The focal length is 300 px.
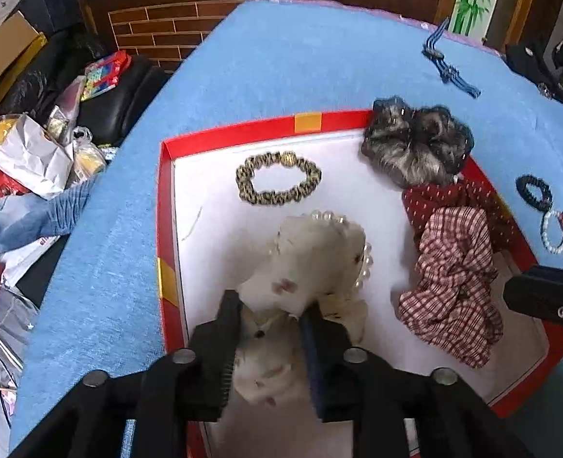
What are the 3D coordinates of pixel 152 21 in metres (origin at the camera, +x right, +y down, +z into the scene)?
(-0.417, -0.677, 0.732)

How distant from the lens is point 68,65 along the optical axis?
66.3cm

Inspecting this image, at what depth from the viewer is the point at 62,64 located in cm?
63.9

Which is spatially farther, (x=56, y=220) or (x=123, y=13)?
(x=123, y=13)

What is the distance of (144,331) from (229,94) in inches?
10.16

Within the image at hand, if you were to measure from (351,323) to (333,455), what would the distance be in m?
0.086

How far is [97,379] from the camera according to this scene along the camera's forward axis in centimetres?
6.3

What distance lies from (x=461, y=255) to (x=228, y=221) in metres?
0.155

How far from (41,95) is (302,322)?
918 millimetres

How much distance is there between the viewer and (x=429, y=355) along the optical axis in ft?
0.520

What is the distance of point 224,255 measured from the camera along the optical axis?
193 mm

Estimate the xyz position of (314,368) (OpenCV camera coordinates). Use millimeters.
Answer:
(9, 39, 77)

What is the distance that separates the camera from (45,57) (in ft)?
1.866

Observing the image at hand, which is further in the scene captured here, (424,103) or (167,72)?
(167,72)

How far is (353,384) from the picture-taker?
7.0cm

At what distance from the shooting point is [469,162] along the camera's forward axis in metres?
0.229

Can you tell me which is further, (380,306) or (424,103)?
(424,103)

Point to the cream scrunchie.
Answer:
(312, 252)
